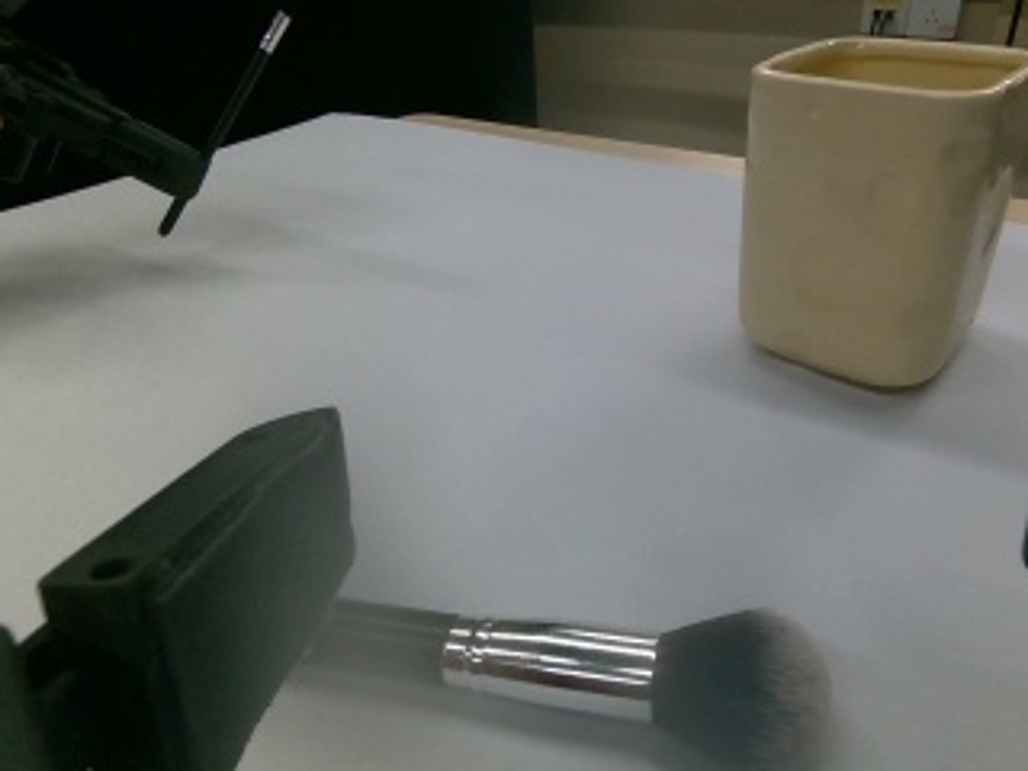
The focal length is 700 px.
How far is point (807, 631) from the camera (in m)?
0.181
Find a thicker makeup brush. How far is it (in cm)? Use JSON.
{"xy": [724, 682], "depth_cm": 14.5}
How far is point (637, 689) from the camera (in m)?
0.156
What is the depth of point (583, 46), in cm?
166.3
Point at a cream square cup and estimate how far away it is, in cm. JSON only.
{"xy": [885, 120], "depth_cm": 20.8}
